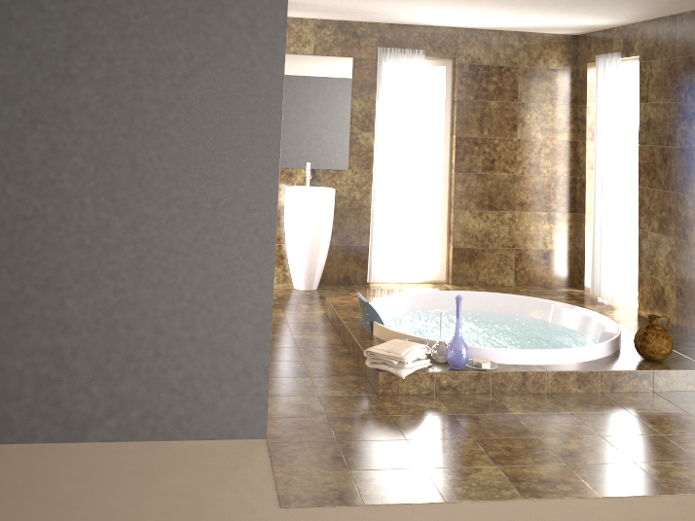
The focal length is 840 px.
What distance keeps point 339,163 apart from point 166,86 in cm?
413

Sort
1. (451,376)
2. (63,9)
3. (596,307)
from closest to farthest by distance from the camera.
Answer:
(63,9) → (451,376) → (596,307)

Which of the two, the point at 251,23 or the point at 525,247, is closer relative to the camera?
the point at 251,23

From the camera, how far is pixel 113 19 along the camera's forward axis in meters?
3.90

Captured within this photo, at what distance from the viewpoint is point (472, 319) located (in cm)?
667

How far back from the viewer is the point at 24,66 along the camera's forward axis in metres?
3.87

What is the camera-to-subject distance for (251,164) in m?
4.13

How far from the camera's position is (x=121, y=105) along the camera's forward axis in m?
3.98

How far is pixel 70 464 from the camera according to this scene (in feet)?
13.0

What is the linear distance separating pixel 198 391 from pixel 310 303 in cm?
311

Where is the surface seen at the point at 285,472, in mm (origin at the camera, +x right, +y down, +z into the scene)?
(-266, 878, 3982)

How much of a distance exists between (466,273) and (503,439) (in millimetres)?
4046

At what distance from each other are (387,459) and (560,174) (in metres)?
4.99

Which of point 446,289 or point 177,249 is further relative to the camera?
point 446,289

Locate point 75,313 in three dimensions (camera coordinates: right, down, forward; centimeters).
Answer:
(-126, 23, 410)

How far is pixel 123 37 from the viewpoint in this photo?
3920mm

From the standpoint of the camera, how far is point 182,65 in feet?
13.1

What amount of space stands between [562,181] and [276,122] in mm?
5010

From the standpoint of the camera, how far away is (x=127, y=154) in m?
4.02

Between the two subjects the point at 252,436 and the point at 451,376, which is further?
the point at 451,376

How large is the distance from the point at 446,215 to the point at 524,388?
134 inches

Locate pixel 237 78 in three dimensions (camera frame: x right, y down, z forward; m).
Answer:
(-0.54, -0.87, 4.04)

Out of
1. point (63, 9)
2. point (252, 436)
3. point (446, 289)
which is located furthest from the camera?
point (446, 289)
